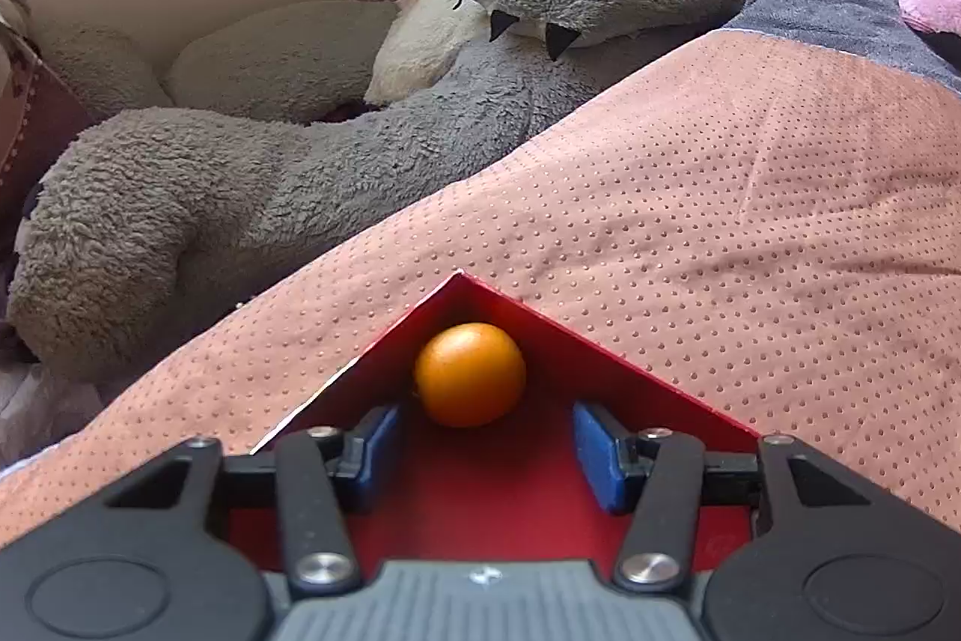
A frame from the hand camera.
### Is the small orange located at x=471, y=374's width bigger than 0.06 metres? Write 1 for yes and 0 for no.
0

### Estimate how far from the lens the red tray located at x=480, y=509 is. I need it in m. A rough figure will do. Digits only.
0.15

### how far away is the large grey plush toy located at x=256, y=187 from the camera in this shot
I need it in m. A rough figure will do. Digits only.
0.58

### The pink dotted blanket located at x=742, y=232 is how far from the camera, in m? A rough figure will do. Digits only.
0.22

